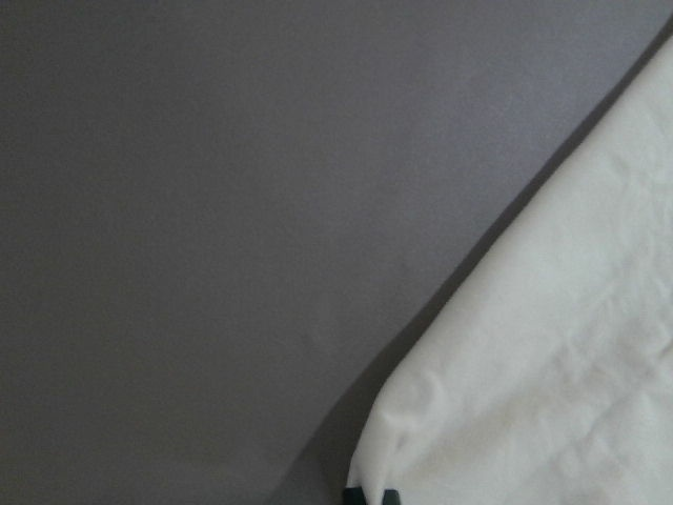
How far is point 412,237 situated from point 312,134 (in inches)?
1.79

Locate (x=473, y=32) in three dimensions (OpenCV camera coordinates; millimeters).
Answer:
(44, -72, 157)

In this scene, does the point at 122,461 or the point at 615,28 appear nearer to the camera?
the point at 122,461

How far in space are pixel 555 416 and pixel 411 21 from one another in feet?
0.481

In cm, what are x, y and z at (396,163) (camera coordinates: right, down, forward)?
(1.9, -2.9, 15.3)

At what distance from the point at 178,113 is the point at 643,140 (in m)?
0.166

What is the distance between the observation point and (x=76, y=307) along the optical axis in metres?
0.127

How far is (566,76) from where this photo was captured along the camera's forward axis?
0.171 metres

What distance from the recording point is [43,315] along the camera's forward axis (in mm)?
124

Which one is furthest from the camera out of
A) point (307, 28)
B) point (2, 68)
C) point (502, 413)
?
point (502, 413)

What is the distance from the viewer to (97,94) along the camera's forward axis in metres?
0.123

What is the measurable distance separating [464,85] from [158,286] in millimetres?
112

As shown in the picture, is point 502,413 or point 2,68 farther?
point 502,413

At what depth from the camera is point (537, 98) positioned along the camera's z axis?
0.168 meters

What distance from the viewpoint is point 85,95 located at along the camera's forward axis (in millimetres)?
122

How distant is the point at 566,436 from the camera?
18.2cm

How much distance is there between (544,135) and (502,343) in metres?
0.074

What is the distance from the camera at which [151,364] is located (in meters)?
0.134

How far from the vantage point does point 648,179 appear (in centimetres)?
18.5

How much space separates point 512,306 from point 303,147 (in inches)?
3.59

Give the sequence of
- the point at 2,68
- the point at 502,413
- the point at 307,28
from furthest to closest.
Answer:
the point at 502,413
the point at 307,28
the point at 2,68

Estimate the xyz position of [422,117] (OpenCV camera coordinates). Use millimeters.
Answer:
(27, -43, 154)

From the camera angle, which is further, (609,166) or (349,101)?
(609,166)
